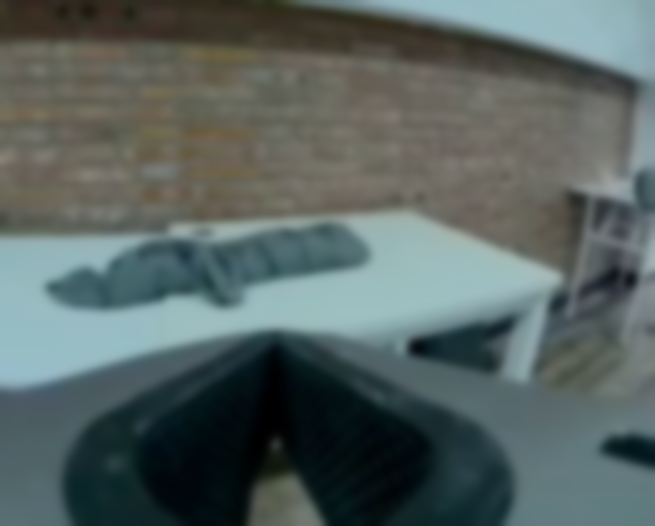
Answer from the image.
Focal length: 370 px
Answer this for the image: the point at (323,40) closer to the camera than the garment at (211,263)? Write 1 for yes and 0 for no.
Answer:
0
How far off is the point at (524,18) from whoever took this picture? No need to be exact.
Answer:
around 121 centimetres
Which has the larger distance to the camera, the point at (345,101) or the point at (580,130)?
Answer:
the point at (580,130)
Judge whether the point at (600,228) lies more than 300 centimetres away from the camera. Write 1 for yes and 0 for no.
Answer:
0
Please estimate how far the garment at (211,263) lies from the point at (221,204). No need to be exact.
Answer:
around 51 centimetres
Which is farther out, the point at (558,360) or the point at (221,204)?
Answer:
the point at (558,360)
